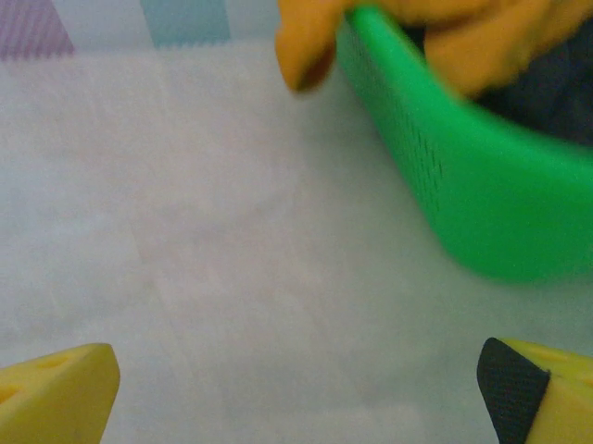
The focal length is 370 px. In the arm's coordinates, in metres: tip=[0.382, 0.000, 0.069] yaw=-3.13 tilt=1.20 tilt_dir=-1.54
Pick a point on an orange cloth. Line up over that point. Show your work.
Orange cloth: at (436, 41)
Spot straight below the gripper: (303, 428)
Error right in the picture ~ 0.072 m
Error up in the picture ~ 0.153 m
Picture right, in the arm's axes = (cos(yaw), sin(yaw)) = (cos(-3.13), sin(-3.13)) = (-1.000, -0.012)
Picture up, in the arm's axes = (-sin(yaw), cos(yaw)) = (0.012, -1.000)
Move = error right * picture right + error up * picture up = 0.072 * (-1.000, -0.012) + 0.153 * (0.012, -1.000) = (-0.070, -0.154) m
Goal = tip + move = (0.382, 0.000) + (-0.070, -0.154) = (0.312, -0.154) m
Distance to move = sqrt((-0.070)**2 + (-0.154)**2) = 0.169 m
Lined up before moving (within 0.02 m)? 0.169 >= 0.02, so no
